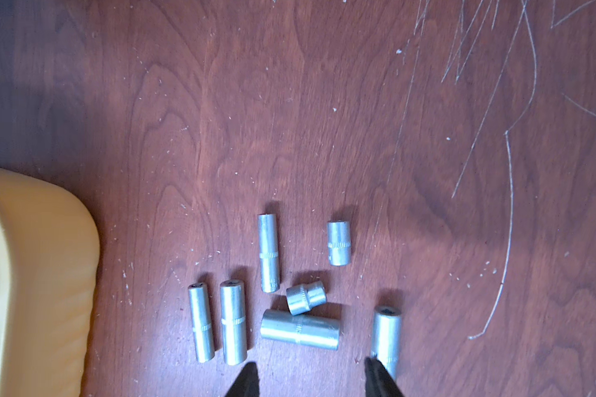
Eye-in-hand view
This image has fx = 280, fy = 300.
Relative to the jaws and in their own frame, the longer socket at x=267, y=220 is 3.2 centimetres to the left, 1.4 centimetres up and 8.7 centimetres forward.
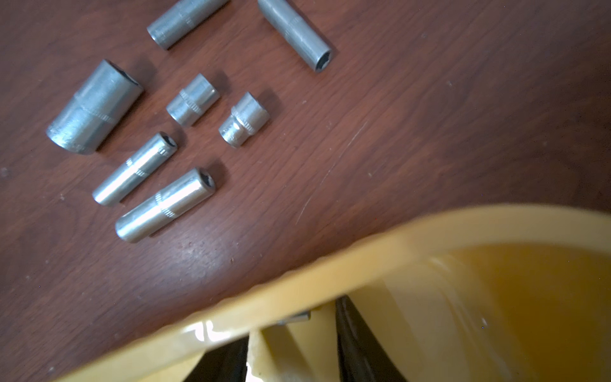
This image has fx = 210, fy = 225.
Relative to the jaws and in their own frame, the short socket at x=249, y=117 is 2.4 centimetres to the left, 7.0 centimetres up and 4.5 centimetres forward.
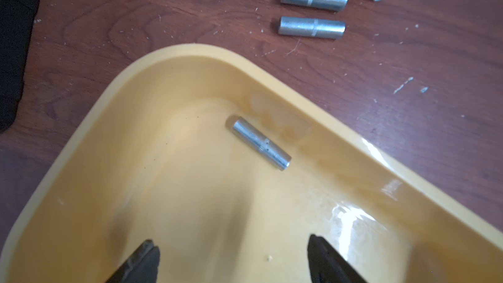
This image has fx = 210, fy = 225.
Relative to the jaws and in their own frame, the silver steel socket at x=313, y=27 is 5.7 centimetres to the right, 7.9 centimetres up and 10.7 centimetres forward.
